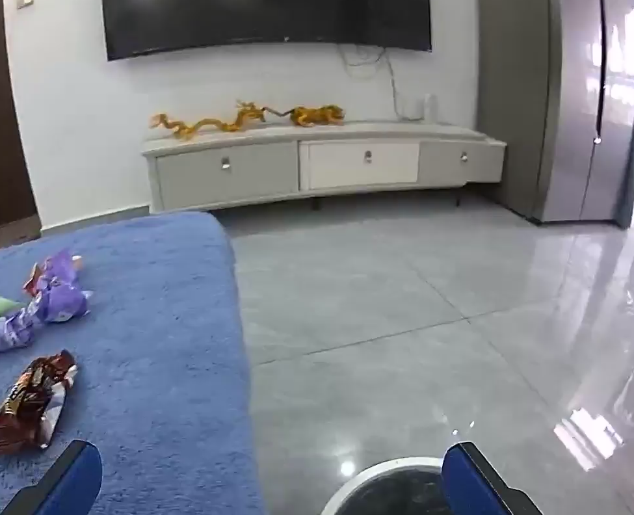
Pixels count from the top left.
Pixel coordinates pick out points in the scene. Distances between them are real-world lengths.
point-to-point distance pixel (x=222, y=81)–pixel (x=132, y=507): 5.9 feet
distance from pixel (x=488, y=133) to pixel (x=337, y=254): 4.4 feet
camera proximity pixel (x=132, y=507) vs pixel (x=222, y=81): Pixel (x=132, y=507)
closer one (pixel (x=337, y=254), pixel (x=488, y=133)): Pixel (x=337, y=254)
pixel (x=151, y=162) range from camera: 4.8 feet
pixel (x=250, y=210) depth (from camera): 6.3 feet
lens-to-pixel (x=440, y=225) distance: 5.9 feet
